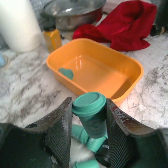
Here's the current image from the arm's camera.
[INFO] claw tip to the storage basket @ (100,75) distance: 0.270 metres
